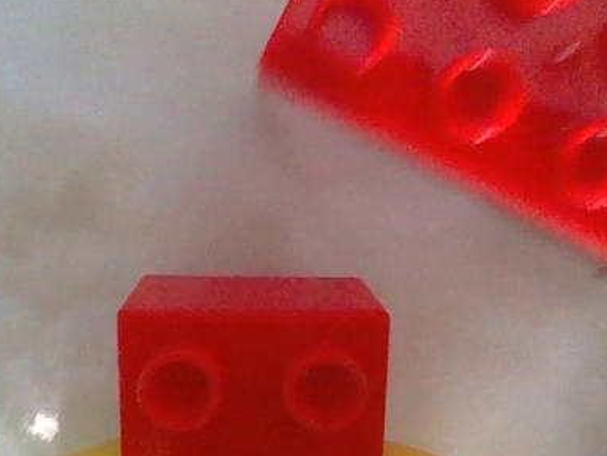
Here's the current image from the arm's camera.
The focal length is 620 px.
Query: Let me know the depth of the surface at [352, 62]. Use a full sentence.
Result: The range from the camera to the surface at [352, 62] is 6.9 centimetres.
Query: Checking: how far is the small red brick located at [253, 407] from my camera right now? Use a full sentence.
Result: The depth of the small red brick located at [253, 407] is 7.1 centimetres.
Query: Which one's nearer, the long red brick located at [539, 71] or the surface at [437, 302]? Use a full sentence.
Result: In the comparison between the long red brick located at [539, 71] and the surface at [437, 302], the closer to the camera is the long red brick located at [539, 71].
